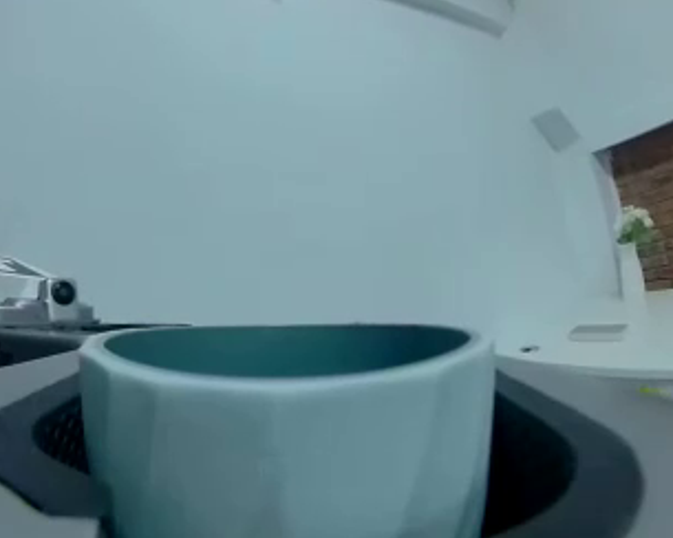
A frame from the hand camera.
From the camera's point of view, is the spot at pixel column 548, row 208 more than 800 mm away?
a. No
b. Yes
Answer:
b
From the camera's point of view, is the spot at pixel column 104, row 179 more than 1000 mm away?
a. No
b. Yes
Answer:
a
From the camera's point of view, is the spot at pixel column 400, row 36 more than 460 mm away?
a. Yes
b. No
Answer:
a
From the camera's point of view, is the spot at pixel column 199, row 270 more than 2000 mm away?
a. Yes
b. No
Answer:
b
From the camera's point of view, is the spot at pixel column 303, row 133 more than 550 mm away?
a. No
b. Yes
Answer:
b
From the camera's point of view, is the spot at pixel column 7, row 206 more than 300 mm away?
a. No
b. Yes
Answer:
b
